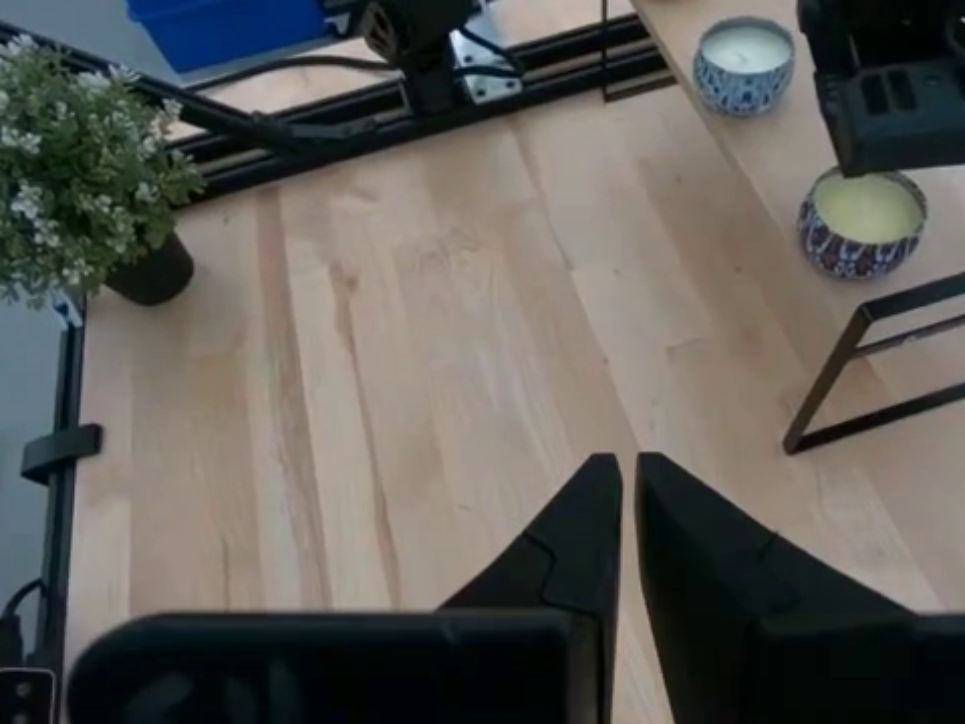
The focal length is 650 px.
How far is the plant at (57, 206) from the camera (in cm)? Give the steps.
Physical size ≈ 16.1 cm
Endpoints: (57, 53), (57, 291)
Size in the image = 291 - 53 = 238 px
Depth = focal length * physical size / size in the image = 650 * 16.1 / 238 = 44.0 cm
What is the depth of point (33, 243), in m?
0.44
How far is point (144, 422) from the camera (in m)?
0.52
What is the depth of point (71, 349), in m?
0.56
